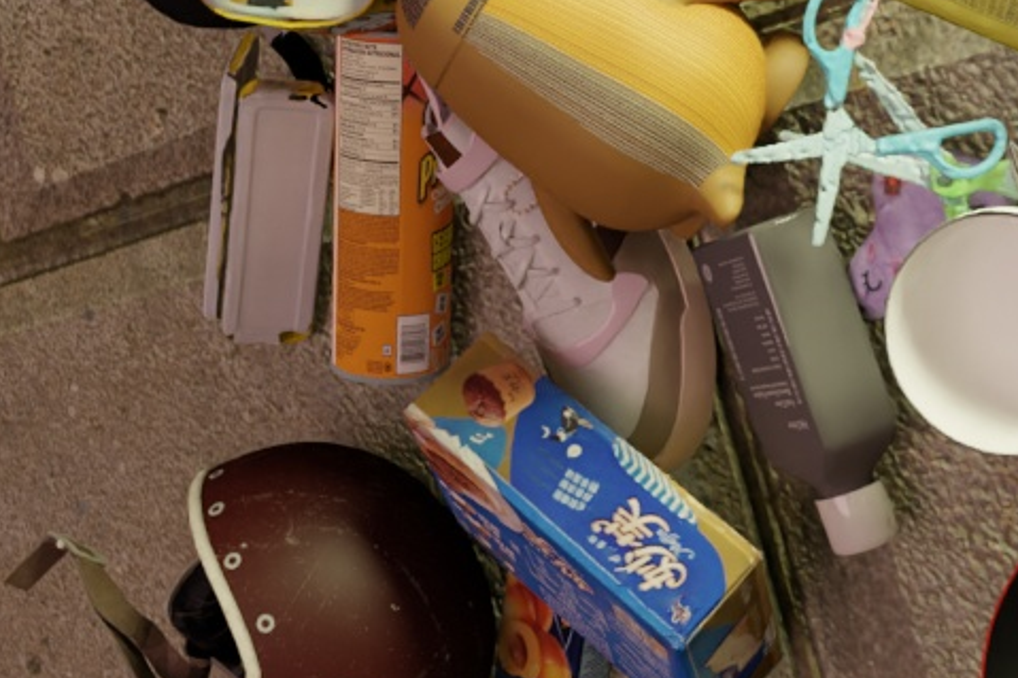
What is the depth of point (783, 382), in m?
0.99
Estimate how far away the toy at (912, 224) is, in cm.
98.3
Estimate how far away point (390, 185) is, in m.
1.15
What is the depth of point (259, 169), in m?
1.22
